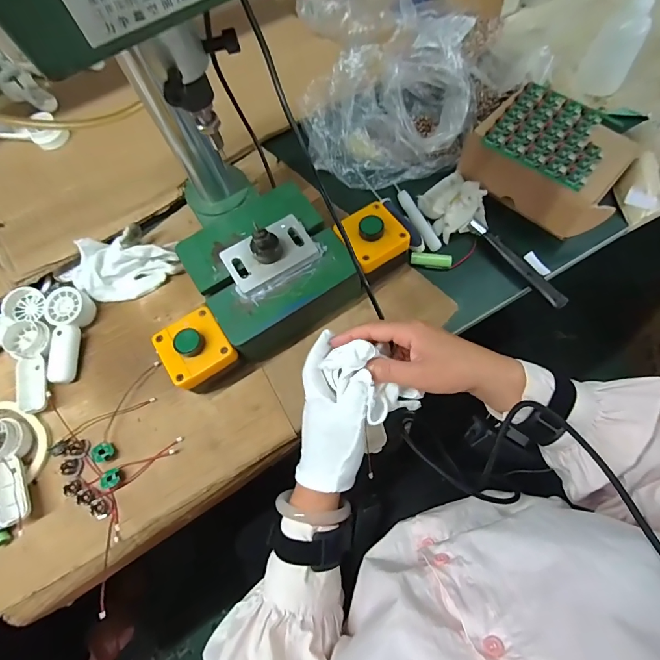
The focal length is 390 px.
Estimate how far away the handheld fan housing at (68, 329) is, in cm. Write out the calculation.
Opposite edges: (69, 286), (69, 383)
True span ≈ 11.4 cm
Span in the image = 383 − 286 = 97 px
Depth = focal length × true span ÷ span in the image = 390 × 11.4 ÷ 97 = 45.8 cm
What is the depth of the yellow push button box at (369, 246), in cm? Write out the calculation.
Opposite edges: (359, 209), (389, 264)
True span ≈ 7.4 cm
Span in the image = √((389 − 359)² + (264 − 209)²) = 63 px
Depth = focal length × true span ÷ span in the image = 390 × 7.4 ÷ 63 = 45.8 cm
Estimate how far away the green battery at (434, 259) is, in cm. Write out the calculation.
Opposite edges: (410, 258), (452, 263)
True span ≈ 5.4 cm
Span in the image = √((452 − 410)² + (263 − 258)²) = 42 px
Depth = focal length × true span ÷ span in the image = 390 × 5.4 ÷ 42 = 50.1 cm
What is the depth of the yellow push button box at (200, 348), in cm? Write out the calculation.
Opposite edges: (164, 367), (223, 332)
True span ≈ 7.6 cm
Span in the image = √((223 − 164)² + (367 − 332)²) = 69 px
Depth = focal length × true span ÷ span in the image = 390 × 7.6 ÷ 69 = 43.0 cm
